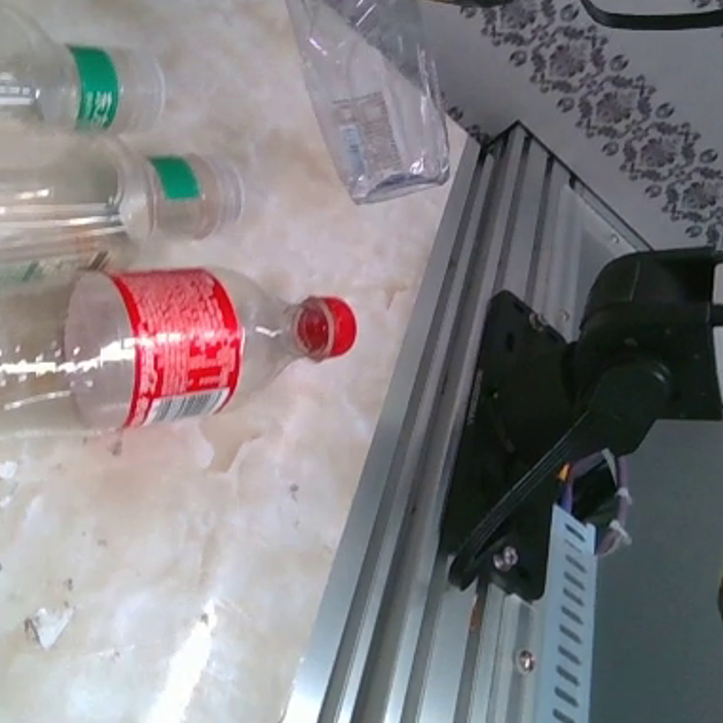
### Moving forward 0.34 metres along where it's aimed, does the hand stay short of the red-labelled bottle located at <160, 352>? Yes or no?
No

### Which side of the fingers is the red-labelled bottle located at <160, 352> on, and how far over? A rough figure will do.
0.07 metres to the left

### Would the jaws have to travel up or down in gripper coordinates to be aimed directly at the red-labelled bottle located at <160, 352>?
Down

